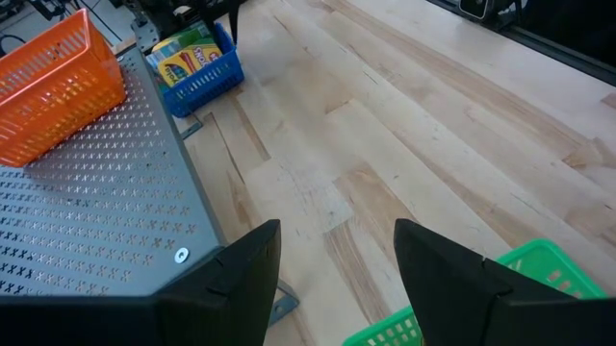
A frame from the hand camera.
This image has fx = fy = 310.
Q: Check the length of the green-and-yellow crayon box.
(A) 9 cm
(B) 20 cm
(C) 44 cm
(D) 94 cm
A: (A) 9 cm
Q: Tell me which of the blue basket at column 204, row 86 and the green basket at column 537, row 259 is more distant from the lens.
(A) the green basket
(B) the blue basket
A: (B) the blue basket
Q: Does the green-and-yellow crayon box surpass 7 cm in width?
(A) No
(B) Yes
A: (A) No
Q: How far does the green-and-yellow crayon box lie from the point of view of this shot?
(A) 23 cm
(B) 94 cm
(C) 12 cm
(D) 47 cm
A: (D) 47 cm
